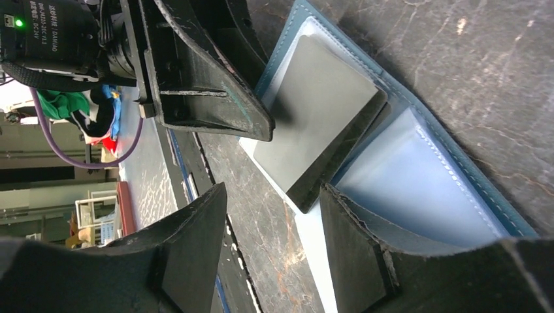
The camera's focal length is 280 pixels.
1. Could you work out how far sideways the hand has to go to line up with the card holder @ (x=418, y=182), in cm?
6.1 centimetres to the right
2. How far back from the lens is the dark grey credit card @ (x=317, y=127), in cm?
approx. 14.6 centimetres
3. Quick one: lateral offset from the jaws to the dark grey credit card @ (x=317, y=127), in cm?
2.3 centimetres to the right
4. please estimate depth for the card holder @ (x=418, y=182)
Measure in cm.
approx. 11.6 centimetres
